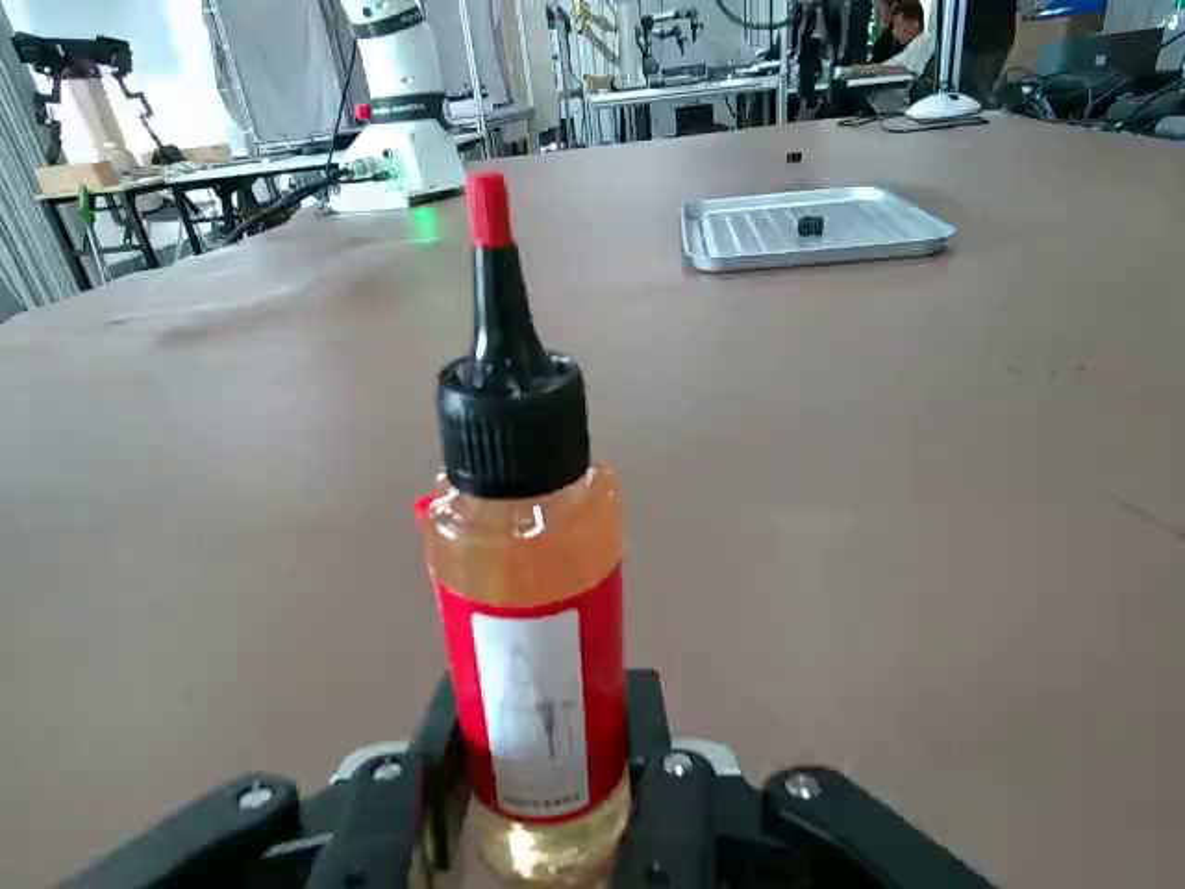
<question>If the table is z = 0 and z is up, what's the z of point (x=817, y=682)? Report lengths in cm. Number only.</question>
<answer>0.0</answer>
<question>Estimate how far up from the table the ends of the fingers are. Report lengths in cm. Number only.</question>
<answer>2.3</answer>
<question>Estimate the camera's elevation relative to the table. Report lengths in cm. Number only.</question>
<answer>14.1</answer>
